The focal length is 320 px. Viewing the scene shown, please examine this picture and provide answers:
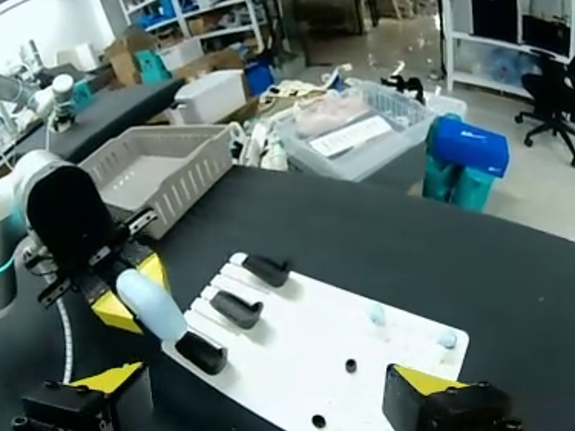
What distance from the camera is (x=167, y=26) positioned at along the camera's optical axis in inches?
145.45

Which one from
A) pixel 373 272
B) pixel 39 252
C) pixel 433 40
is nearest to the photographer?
pixel 39 252

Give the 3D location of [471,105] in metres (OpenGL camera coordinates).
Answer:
(1.554, 0.967, -2.314)

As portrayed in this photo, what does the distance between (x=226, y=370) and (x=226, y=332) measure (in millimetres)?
46

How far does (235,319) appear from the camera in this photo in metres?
0.312

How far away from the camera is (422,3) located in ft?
13.270

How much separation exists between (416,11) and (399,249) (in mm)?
5532

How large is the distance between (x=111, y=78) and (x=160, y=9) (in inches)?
50.84

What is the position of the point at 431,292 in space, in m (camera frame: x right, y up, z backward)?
(0.161, -0.081, -0.326)

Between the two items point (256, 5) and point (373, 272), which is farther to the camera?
point (256, 5)

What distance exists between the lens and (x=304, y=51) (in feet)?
11.876

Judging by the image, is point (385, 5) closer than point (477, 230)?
No

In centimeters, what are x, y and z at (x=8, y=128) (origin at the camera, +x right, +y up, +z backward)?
(-255.0, 91.4, -209.8)

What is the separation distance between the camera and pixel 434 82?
9.103 ft

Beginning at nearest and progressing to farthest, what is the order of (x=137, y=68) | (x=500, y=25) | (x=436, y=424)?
(x=436, y=424)
(x=500, y=25)
(x=137, y=68)

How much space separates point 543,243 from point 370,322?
277 mm

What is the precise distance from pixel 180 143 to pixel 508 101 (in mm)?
2923

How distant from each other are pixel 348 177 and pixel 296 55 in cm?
336.5

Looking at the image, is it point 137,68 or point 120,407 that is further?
point 137,68

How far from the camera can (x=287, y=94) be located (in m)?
1.292

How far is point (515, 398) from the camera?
0.697ft

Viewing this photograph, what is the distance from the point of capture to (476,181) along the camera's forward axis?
111.7cm

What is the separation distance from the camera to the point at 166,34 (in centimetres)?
374.7
